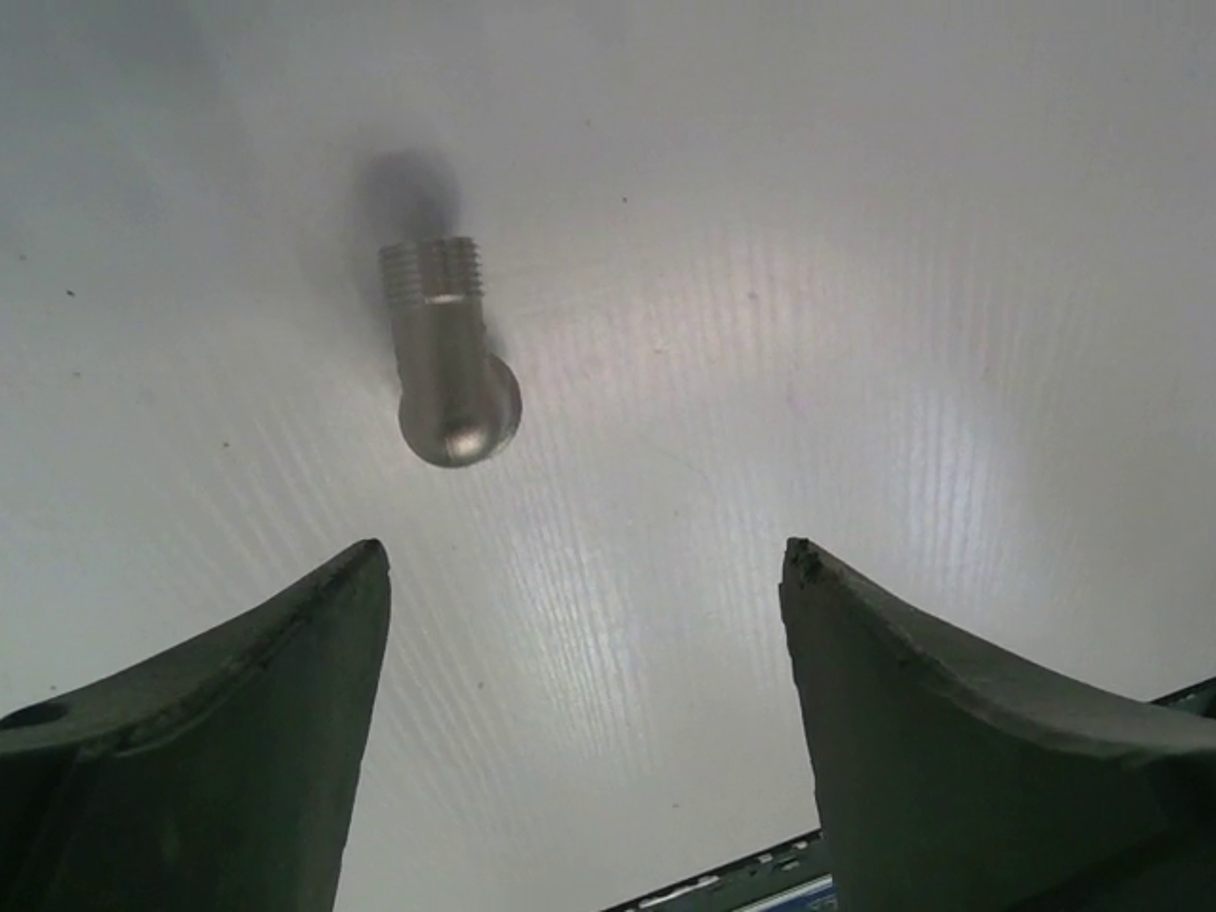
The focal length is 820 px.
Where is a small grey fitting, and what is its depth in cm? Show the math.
Location: (462, 394)
Edge pixels: (438, 240), (467, 464)
Span in pixels = sqrt((467 - 438)**2 + (464 - 240)**2) = 226 px
Physical span ~ 4.5 cm
Depth = focal length * physical span / span in pixels = 820 * 4.5 / 226 = 16.3 cm
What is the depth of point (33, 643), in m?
0.20
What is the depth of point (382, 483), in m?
0.20
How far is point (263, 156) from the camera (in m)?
0.15
